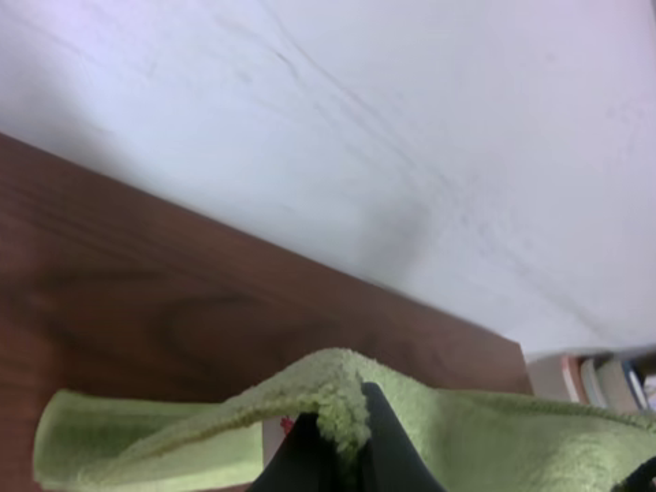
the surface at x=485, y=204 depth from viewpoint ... 49.7 centimetres
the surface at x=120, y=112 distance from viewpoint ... 32.9 centimetres
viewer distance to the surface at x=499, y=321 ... 84.7 centimetres
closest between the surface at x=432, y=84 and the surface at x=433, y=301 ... the surface at x=432, y=84
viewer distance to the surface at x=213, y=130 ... 35.6 centimetres
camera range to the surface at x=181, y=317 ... 33.9 centimetres
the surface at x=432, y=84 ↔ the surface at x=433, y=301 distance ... 43.4 centimetres
